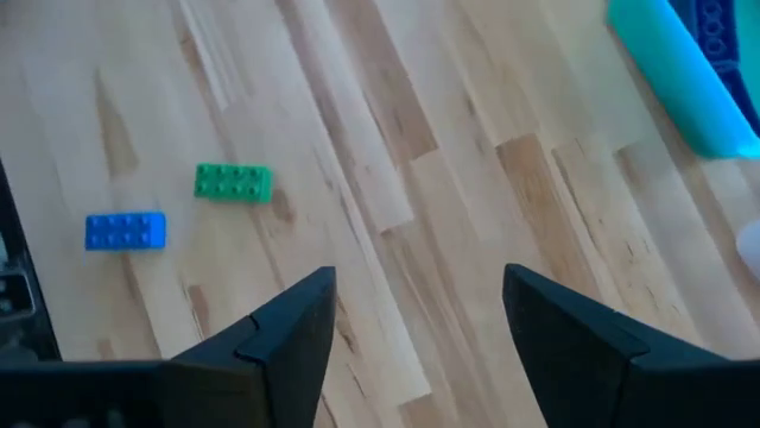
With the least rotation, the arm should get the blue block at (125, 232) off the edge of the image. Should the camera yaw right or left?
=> right
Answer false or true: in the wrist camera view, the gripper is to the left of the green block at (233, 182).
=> false
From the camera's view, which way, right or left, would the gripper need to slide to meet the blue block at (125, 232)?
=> left
